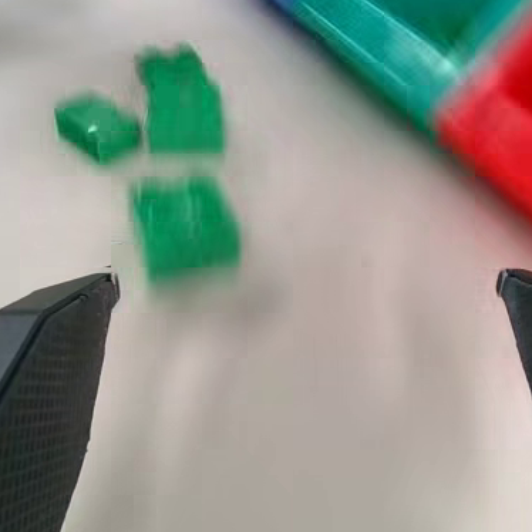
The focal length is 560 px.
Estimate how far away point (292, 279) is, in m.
0.203
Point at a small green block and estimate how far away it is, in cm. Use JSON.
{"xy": [104, 131], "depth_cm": 23.0}
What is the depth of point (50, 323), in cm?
7.3
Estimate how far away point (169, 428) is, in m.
0.159
